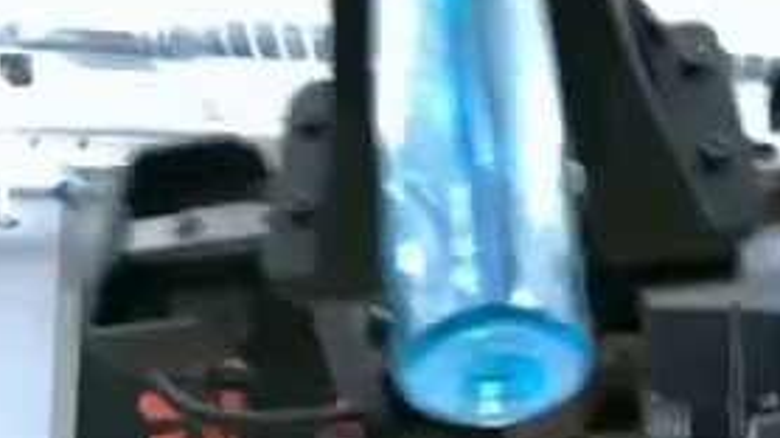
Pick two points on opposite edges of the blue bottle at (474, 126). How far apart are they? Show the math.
Real size ≈ 2.6 cm
Edge pixels: (378, 133), (563, 121)
Size in the image = sqrt((563 - 378)^2 + (133 - 121)^2) = 185 px
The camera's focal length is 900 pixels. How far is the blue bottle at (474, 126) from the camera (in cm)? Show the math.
Distance from the camera = focal length * real size / size in the image = 900 * 2.6 / 185 = 12.6 cm
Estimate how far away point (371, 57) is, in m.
0.141
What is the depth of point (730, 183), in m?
0.164
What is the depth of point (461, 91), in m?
0.119
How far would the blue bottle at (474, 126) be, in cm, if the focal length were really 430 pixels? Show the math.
Distance from the camera = focal length * real size / size in the image = 430 * 2.6 / 185 = 6.0 cm
